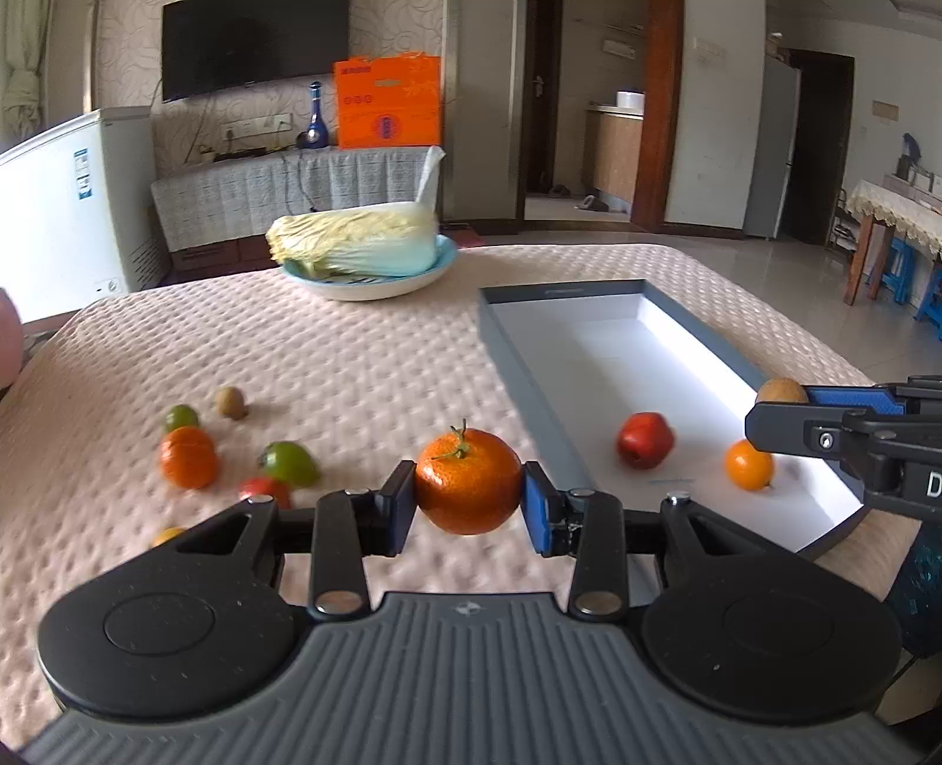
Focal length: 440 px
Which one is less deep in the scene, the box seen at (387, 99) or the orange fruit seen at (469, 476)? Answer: The orange fruit
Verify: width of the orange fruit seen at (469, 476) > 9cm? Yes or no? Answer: No
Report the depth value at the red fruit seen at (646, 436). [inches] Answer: 9in
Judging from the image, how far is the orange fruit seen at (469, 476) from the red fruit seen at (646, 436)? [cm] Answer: 14cm
